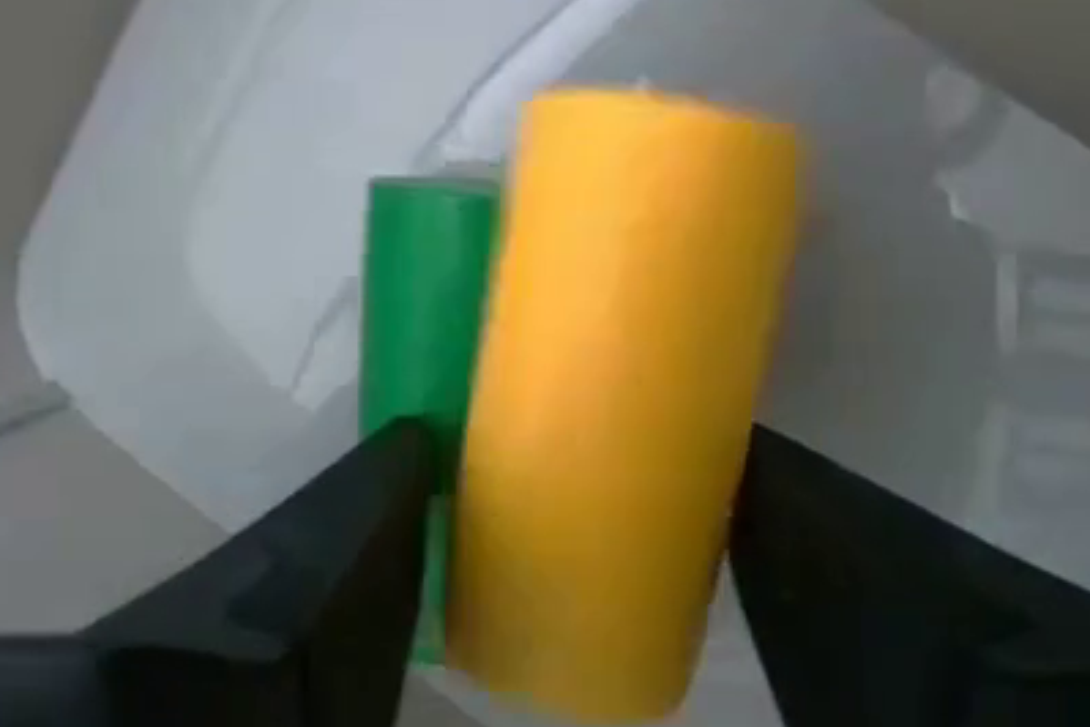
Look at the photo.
From the camera's view, is the claim 'the green block @ (422, 337) is not left of the yellow wooden cylinder @ (624, 389)' mistaken?
Answer:
yes
With the least rotation, the arm should get the grey rectangular tray @ (271, 173) off the edge of the image. Should the camera yaw left or right?
Answer:
right
If the yellow wooden cylinder @ (624, 389)'s image x-coordinate (increasing rightward) were mistakenly reported using the green block @ (422, 337)'s, would the value be too large or too small?
Answer:
too small
